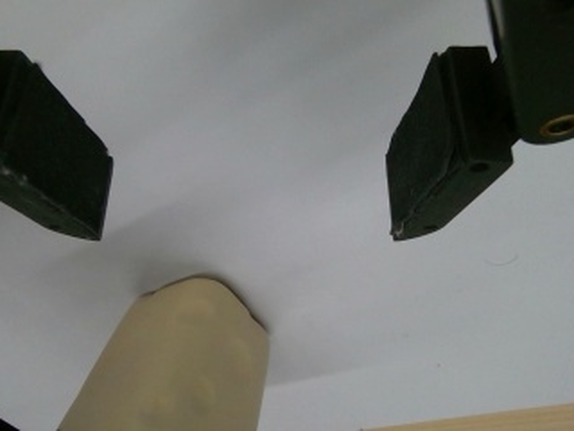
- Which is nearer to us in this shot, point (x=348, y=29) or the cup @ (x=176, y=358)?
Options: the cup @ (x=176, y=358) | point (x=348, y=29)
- point (x=348, y=29)
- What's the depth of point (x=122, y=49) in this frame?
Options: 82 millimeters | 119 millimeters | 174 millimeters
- 174 millimeters
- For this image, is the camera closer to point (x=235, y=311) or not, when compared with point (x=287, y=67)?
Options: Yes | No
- No
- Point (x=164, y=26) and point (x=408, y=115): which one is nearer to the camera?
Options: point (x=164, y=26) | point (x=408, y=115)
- point (x=408, y=115)
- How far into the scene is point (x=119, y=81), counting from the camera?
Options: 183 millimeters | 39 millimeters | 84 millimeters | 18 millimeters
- 183 millimeters
